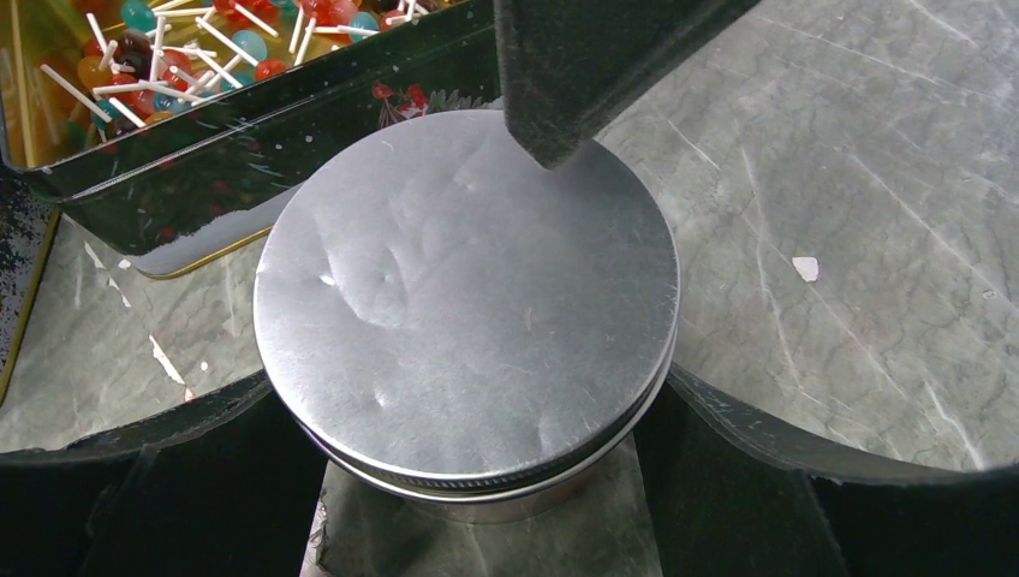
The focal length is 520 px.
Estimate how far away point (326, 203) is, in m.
0.108
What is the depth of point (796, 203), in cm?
18.7
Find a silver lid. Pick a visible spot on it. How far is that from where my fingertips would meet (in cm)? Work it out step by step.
Where the fingertips would meet: pixel (486, 352), depth ≈ 14.9 cm
Silver lid: pixel (469, 279), depth ≈ 9.8 cm
Forward = object depth − fingertip depth = 9.8 − 14.9 = -5.1 cm
Right of the fingertips ≈ -0.1 cm
Down from the fingertips ≈ -2.0 cm
Distance = √(forward² + right² + down²) = √((-5.1)² + (-0.1)² + (-2.0)²) = 5.5 cm
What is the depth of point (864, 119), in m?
0.205
